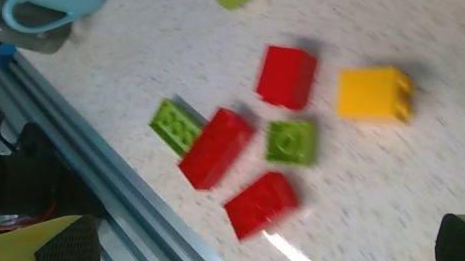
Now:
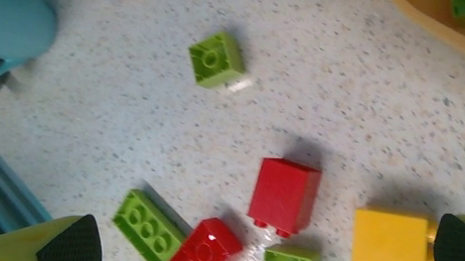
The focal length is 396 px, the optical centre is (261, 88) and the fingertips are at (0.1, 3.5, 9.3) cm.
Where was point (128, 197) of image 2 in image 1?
[162, 105]
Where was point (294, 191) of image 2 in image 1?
[291, 67]
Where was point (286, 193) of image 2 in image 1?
[285, 69]
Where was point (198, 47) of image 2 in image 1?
out of view
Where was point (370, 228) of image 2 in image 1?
[351, 83]
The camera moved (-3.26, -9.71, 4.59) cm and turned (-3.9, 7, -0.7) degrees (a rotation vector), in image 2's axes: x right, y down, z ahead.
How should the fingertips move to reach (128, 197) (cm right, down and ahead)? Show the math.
Match in image 1: (162, 105)
Lens distortion: small
Without the rotation = (162, 105) rotated by (3.9, -7, 0.7) degrees = (109, 77)
Parallax in y = 77 - 197 = -120 px
Pixels from centre = 77 - 88 = -11 px
Depth = (focal length * move down - pixels from centre * move ahead) / parallax = (396 * (-9.71) - (-11) * 4.59) / (-120) = (-3845.16 - (-50.49)) / (-120) = -3794.67 / (-120) = 31.6 cm
Right of the camera = (x - centre x) * depth / focal length = (128 - 261) * 31.6 / 396 = -10.6 cm
Down from the camera = (y - centre y) * depth / focal length = (197 - 88) * 31.6 / 396 = 8.7 cm
Offset = (right, down, depth) - fingertips = (-10.6, 8.7, 31.6) - (0.1, 3.5, 9.3) = (-10.7, 5.2, 22.3) cm
Is that point where the fingertips would close? no
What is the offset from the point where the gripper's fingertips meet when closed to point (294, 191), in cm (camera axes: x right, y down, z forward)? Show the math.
Match in image 1: (291, 67)
Lens distortion: small
Without the rotation = (291, 67) rotated by (3.9, -7, 0.7) degrees = (243, 40)
Parallax in y = 40 - 191 = -151 px
Pixels from centre = 40 - 88 = -48 px
Depth = (focal length * move down - pixels from centre * move ahead) / parallax = (396 * (-9.71) - (-48) * 4.59) / (-151) = (-3845.16 - (-220.32)) / (-151) = -3624.84 / (-151) = 24.0 cm
Right of the camera = (x - centre x) * depth / focal length = (294 - 261) * 24.0 / 396 = 2.0 cm
Down from the camera = (y - centre y) * depth / focal length = (191 - 88) * 24.0 / 396 = 6.2 cm
Offset = (right, down, depth) - fingertips = (2.0, 6.2, 24.0) - (0.1, 3.5, 9.3) = (1.9, 2.7, 14.7) cm
Is that point where the fingertips would close? no
